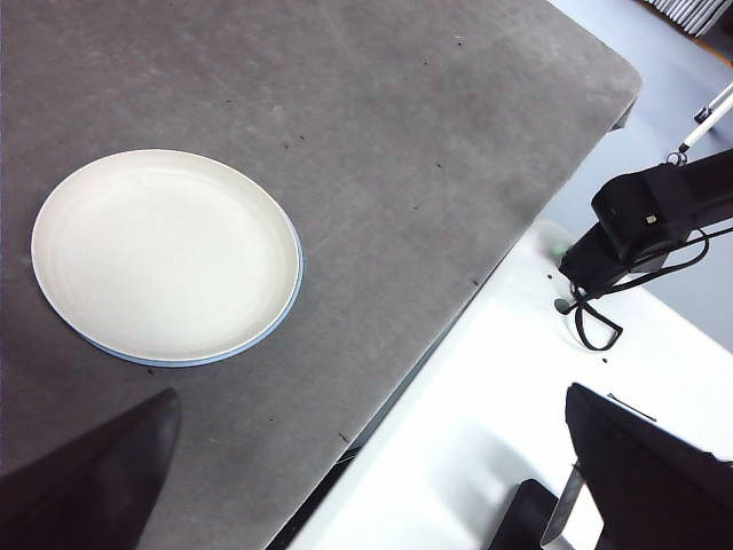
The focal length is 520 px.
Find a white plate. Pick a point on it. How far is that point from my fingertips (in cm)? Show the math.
Where the fingertips would meet: pixel (379, 400), depth ≈ 12.3 cm
White plate: pixel (166, 257), depth ≈ 45.2 cm
Ahead = object depth - fingertip depth = 45.2 - 12.3 = 32.9 cm
Right of the fingertips ≈ -18.2 cm
Down from the fingertips ≈ -4.6 cm
Straight-line distance = √(ahead² + right² + down²) = √(32.9² + (-18.2)² + (-4.6)²) = 37.9 cm
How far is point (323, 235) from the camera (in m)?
0.522
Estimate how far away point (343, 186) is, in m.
0.564
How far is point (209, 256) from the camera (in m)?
0.465
